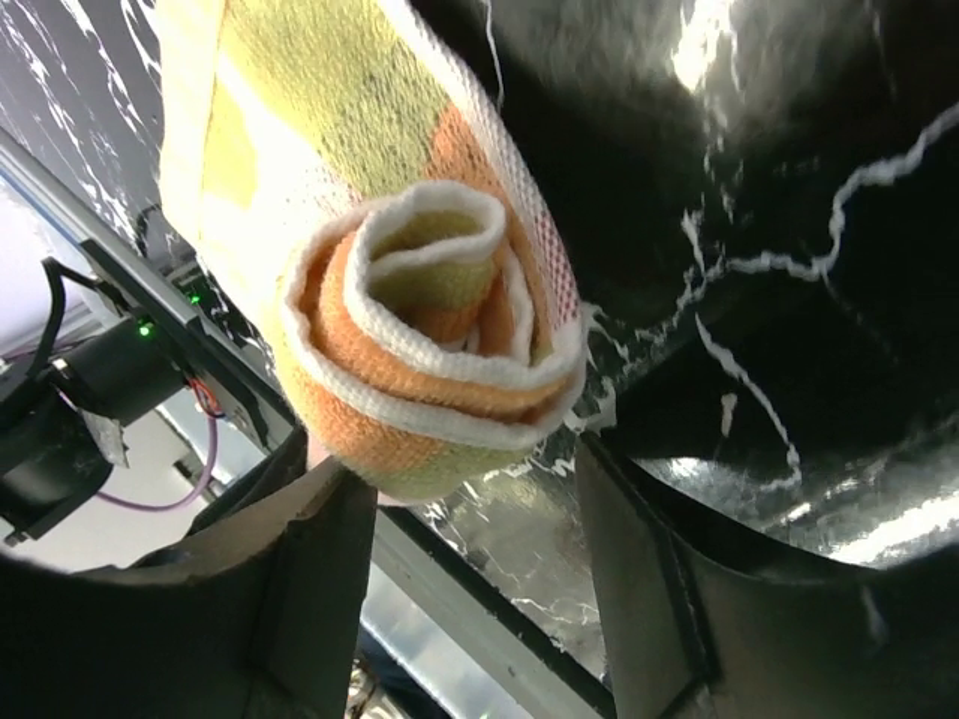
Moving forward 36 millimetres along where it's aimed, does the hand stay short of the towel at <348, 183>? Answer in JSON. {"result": false}
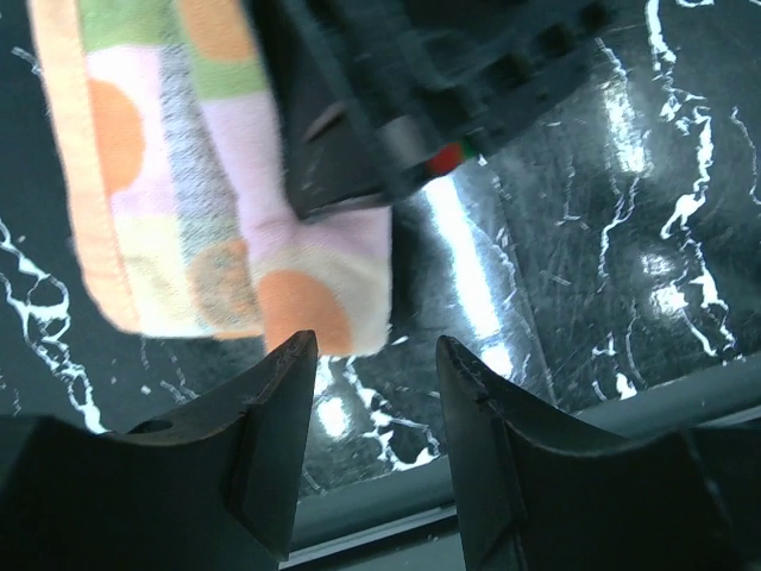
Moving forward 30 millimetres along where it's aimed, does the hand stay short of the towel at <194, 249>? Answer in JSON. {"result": true}
